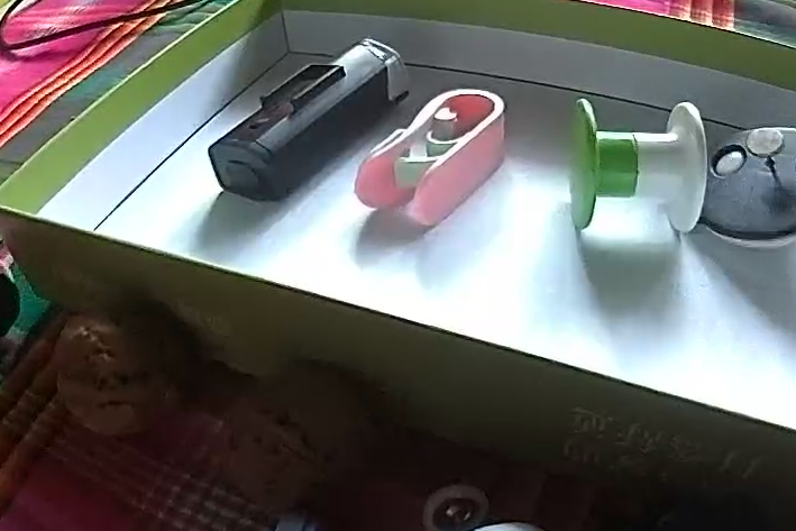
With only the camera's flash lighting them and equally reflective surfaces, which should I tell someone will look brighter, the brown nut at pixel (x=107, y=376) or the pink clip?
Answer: The brown nut.
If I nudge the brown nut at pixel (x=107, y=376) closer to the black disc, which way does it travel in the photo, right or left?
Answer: Right.
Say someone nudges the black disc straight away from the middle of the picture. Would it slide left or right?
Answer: Right.
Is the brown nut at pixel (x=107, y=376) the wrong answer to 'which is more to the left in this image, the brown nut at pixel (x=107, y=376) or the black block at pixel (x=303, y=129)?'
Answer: No.
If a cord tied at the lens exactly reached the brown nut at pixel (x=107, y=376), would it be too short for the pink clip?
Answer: Yes.
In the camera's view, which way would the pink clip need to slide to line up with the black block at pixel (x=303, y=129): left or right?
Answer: Left.
